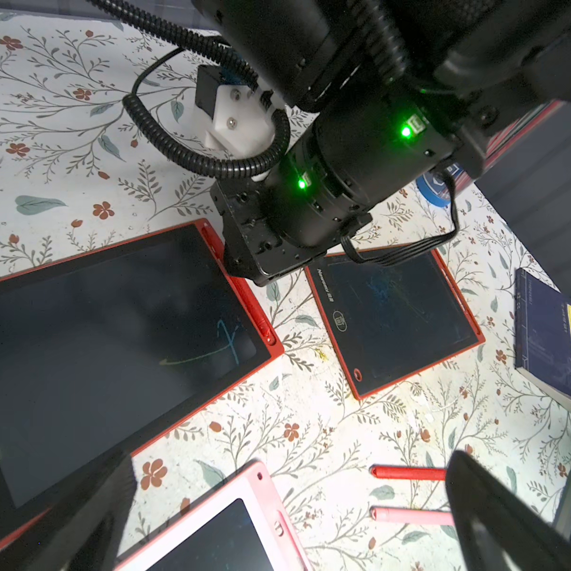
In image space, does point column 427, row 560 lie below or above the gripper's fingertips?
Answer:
below
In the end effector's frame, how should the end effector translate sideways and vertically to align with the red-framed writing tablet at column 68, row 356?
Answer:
left 147 millimetres, down 50 millimetres
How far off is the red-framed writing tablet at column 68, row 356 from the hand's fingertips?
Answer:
around 190 millimetres
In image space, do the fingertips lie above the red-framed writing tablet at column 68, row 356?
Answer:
no
